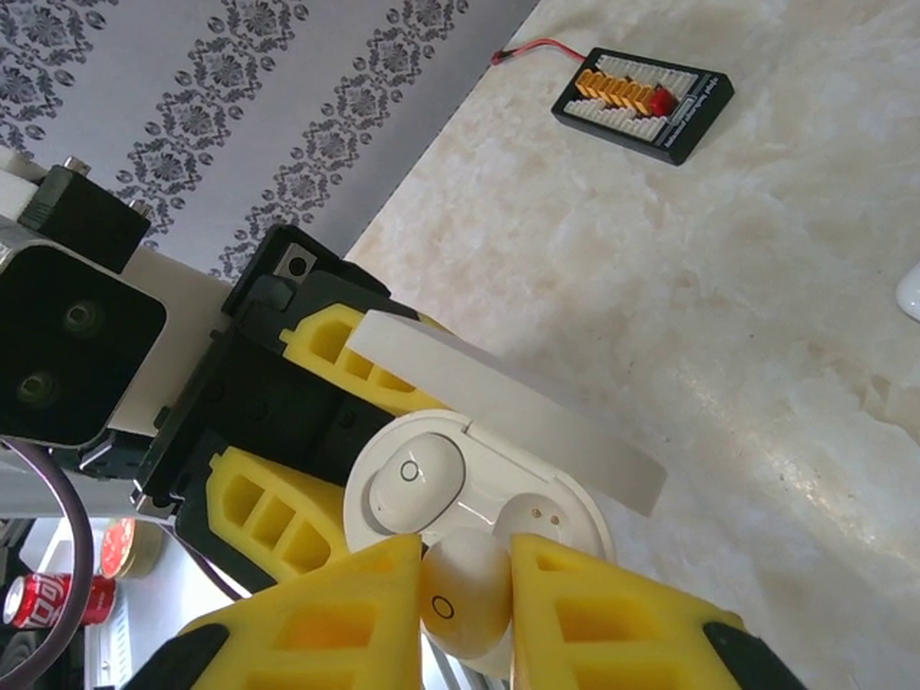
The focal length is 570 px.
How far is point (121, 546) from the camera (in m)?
0.738
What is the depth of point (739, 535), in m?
0.322
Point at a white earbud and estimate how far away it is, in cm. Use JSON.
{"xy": [420, 480], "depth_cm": 10.9}
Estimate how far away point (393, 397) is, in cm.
13.2
